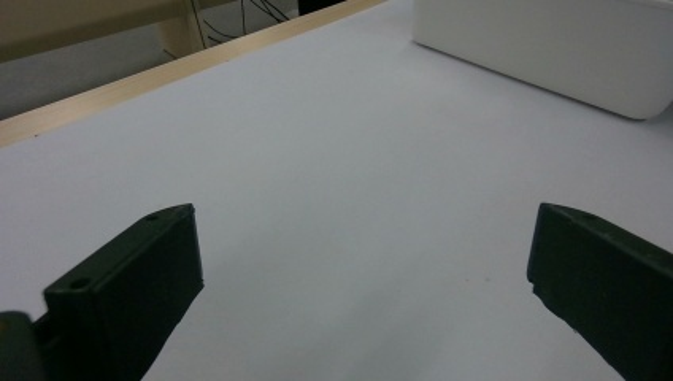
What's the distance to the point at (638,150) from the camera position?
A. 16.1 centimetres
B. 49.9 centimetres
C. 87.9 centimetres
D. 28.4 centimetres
D
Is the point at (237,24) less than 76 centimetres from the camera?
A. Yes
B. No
B
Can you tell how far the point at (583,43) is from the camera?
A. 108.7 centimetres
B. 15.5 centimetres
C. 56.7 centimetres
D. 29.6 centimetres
D
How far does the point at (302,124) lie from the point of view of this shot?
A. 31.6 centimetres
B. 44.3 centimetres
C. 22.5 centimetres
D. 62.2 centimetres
A
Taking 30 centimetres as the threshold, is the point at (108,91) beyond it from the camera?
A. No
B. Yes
B
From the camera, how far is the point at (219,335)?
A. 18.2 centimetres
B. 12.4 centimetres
A
